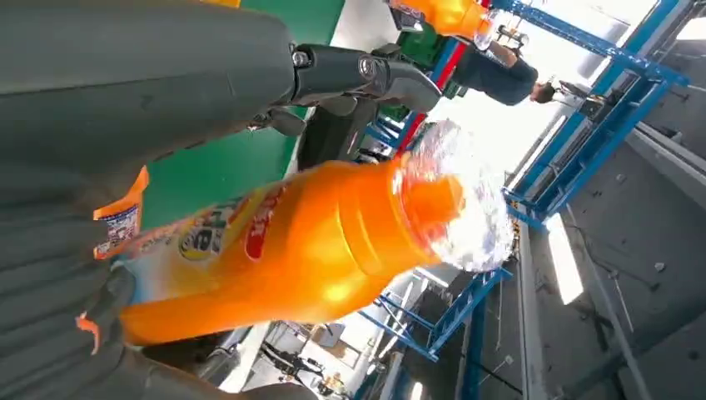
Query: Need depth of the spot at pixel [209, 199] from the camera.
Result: 66.6 cm
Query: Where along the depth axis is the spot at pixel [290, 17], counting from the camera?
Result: 57.6 cm
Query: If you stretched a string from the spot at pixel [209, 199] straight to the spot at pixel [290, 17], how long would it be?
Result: 35.2 cm
